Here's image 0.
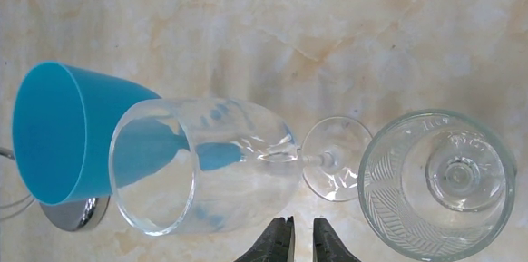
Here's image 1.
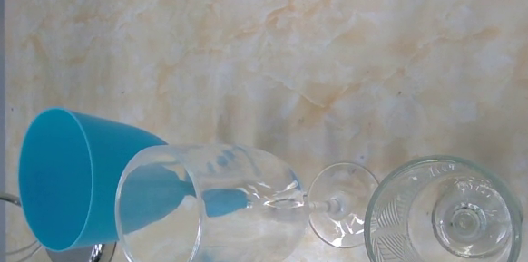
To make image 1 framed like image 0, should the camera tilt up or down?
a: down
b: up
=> a
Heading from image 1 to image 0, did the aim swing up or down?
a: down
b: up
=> a
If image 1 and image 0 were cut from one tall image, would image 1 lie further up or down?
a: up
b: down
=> a
